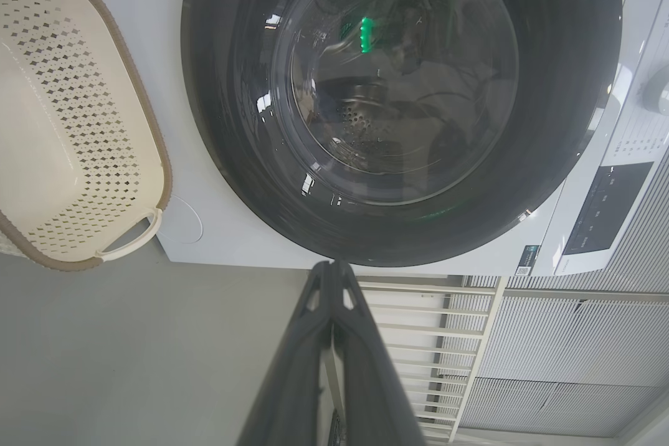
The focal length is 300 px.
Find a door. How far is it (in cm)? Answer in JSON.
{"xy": [253, 152], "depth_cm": 38.8}
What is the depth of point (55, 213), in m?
0.40
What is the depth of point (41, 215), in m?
0.38
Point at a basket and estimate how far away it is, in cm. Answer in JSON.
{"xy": [35, 122], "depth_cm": 37.5}
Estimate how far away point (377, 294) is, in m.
1.55
